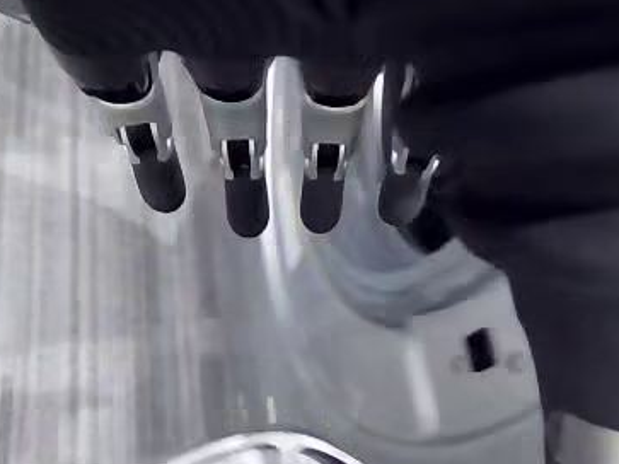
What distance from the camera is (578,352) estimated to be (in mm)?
66

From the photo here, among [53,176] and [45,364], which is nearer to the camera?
[45,364]

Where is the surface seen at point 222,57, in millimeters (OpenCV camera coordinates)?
(-14, -28, 89)

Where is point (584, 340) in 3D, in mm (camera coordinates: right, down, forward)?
(36, 14, 64)

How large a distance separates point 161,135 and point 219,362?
1.635ft

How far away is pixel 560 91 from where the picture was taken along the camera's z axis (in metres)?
0.053

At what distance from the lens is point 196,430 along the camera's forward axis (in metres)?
0.557

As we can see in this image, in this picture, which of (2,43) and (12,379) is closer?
(12,379)

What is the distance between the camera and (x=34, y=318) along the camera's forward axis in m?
0.576

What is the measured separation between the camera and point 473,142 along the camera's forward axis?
0.063 meters

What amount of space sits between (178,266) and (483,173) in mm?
618

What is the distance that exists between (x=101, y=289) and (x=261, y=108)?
1.764 ft

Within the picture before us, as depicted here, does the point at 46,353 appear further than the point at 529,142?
Yes

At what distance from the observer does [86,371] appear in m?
0.560

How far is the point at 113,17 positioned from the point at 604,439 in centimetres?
9.9

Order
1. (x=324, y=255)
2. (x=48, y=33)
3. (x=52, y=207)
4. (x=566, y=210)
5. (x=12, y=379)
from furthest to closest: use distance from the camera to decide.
(x=52, y=207), (x=12, y=379), (x=324, y=255), (x=48, y=33), (x=566, y=210)

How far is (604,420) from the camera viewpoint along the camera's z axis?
73 millimetres

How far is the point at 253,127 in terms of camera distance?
14.1 cm

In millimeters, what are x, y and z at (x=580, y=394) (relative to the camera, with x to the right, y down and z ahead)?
(40, 24, 71)

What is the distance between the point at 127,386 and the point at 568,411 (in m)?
0.564

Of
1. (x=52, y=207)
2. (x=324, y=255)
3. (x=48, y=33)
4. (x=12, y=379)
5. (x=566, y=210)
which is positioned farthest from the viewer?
(x=52, y=207)

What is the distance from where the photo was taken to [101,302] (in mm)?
603

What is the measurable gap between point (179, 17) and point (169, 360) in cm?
55.6
